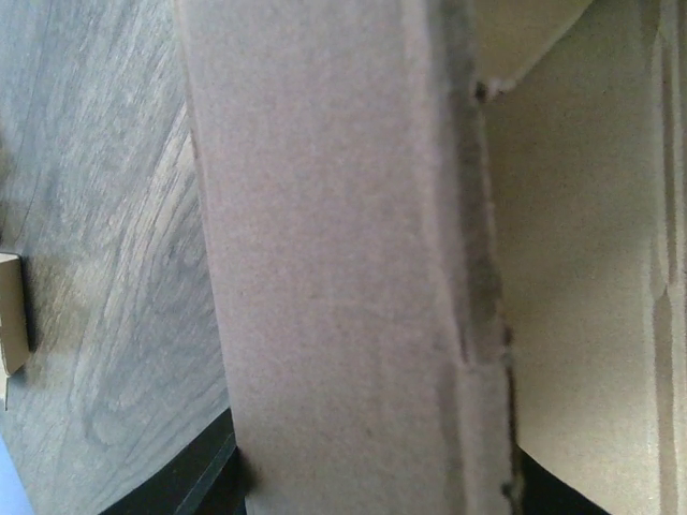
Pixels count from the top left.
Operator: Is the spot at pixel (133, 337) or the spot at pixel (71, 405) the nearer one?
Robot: spot at pixel (133, 337)
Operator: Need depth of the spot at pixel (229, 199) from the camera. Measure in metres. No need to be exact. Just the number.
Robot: 0.06
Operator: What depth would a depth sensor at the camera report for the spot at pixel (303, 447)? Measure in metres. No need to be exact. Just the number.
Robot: 0.06
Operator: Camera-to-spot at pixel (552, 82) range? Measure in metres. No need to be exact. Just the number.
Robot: 0.11
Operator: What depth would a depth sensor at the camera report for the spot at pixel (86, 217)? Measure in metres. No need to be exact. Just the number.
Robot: 0.27
